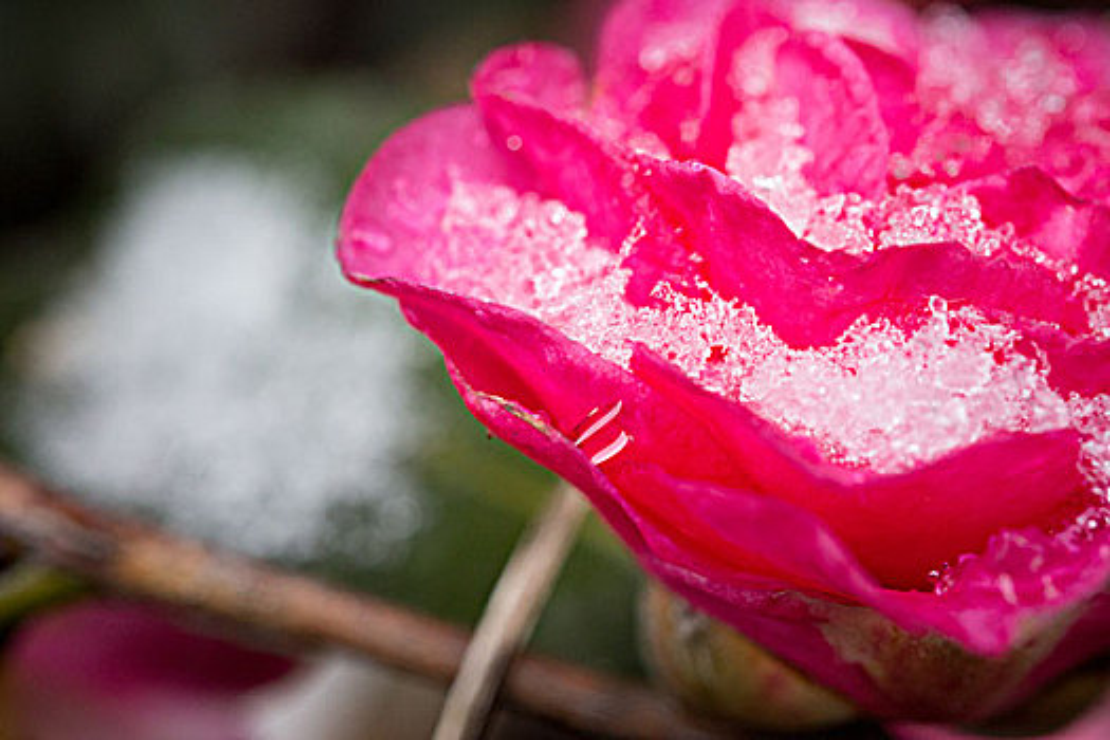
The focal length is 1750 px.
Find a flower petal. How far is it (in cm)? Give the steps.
Position in the image: (899, 500)
Edges: (637, 373), (1073, 512)
Span in pixels = sqrt((1073 - 637)^2 + (512 - 373)^2) = 458 px
Actual span ≈ 2.9 cm
Distance = focal length * actual span / span in pixels = 1750 * 2.9 / 458 = 11.1 cm
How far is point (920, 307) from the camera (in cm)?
11.3
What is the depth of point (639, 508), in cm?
11.6
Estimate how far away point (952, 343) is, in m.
0.113
